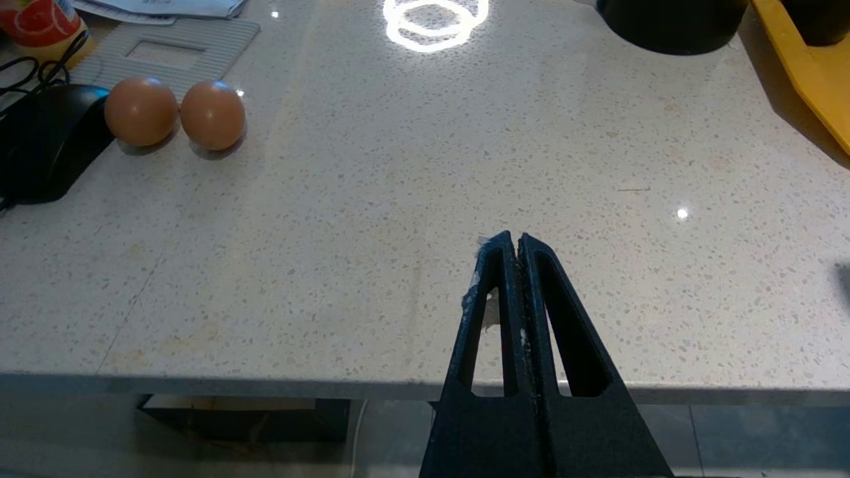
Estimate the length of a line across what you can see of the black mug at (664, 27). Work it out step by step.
Real size ≈ 11.6 cm
Edge pixels: (609, 27), (737, 27)
Apparent size = 737 − 609 = 128 px
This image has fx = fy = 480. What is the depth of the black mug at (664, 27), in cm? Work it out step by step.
Depth = focal length × real size / apparent size = 480 × 11.6 / 128 = 43.5 cm
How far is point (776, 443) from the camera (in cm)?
107.1
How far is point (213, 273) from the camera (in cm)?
32.2
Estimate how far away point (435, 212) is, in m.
0.35
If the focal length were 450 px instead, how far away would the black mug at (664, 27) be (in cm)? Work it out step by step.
Depth = focal length × real size / apparent size = 450 × 11.6 / 128 = 40.8 cm
